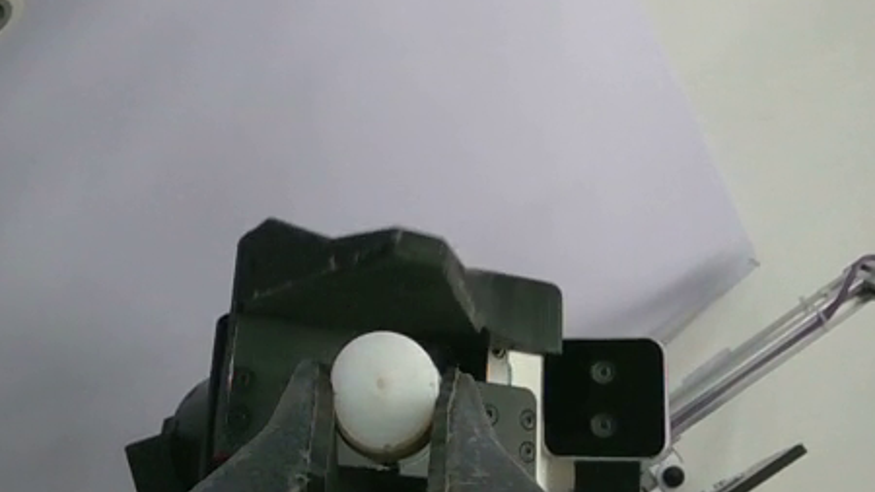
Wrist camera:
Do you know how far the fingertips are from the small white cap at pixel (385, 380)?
1.8 centimeters.

